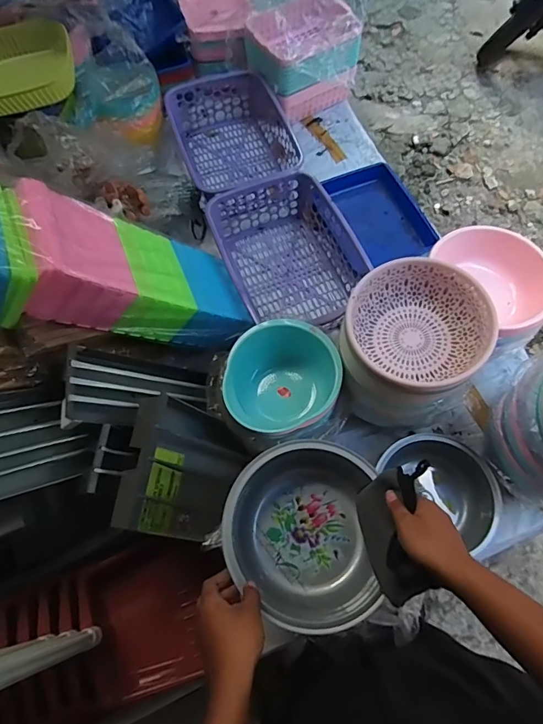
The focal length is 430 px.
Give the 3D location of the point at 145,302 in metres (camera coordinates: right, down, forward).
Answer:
(-0.237, -0.112, 0.798)

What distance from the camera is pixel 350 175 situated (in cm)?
121.3

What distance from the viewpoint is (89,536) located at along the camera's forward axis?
0.823 meters

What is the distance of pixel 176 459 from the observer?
79.6 cm

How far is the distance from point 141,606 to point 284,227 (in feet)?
3.227

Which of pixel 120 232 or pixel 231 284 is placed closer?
pixel 120 232

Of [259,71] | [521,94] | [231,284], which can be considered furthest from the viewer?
[521,94]

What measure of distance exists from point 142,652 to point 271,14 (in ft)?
5.046

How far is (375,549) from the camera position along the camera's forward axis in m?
0.565

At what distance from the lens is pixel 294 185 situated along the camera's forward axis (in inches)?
47.17

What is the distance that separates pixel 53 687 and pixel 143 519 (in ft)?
1.054

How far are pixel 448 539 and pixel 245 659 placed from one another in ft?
0.816

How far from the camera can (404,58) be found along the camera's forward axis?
6.813 feet

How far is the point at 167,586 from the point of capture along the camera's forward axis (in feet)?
2.893

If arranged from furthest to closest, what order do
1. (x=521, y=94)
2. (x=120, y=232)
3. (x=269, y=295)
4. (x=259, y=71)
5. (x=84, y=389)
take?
(x=521, y=94) > (x=259, y=71) > (x=269, y=295) > (x=120, y=232) > (x=84, y=389)

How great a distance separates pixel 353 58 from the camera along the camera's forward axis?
3.856ft

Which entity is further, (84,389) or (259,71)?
(259,71)

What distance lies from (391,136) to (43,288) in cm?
174.5

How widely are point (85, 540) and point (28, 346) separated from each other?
1.280 feet

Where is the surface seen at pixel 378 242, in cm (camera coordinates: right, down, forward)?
(30.1, -33.7, 120.5)

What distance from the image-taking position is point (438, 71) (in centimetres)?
203.4

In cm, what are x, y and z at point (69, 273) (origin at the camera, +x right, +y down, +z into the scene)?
(-31.7, -13.8, 66.7)

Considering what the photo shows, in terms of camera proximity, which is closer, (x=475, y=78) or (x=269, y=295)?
(x=269, y=295)
